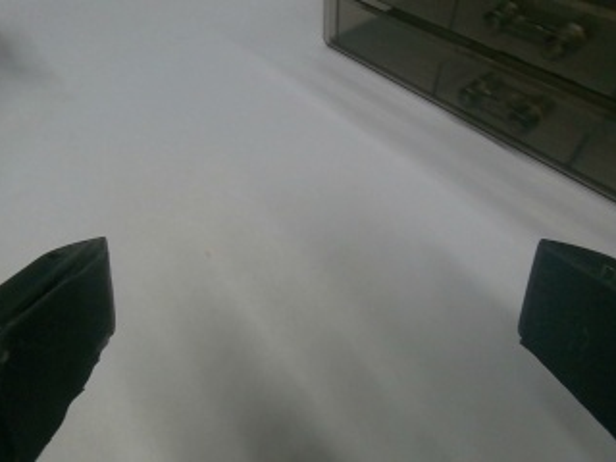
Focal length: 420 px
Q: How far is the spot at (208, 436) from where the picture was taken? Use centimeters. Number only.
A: 13.0
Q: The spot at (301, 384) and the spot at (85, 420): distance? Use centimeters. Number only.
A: 7.3
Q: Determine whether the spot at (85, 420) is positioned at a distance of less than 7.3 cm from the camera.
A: No.
